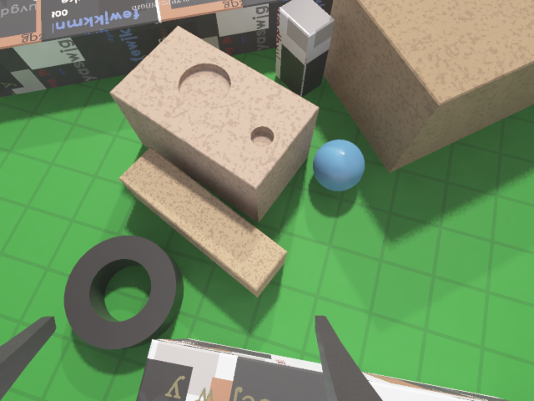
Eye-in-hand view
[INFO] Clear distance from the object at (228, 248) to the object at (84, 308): 13 mm
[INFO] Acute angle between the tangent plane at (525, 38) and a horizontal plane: 0 deg
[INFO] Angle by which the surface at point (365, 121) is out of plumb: 0 deg
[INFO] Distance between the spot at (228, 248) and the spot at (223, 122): 64 mm
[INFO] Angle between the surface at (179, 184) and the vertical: 90 deg
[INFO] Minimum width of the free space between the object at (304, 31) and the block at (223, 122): 33 mm
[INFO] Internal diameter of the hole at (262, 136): 12 mm
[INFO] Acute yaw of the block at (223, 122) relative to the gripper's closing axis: 35 deg
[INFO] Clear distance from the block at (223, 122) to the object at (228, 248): 6 mm
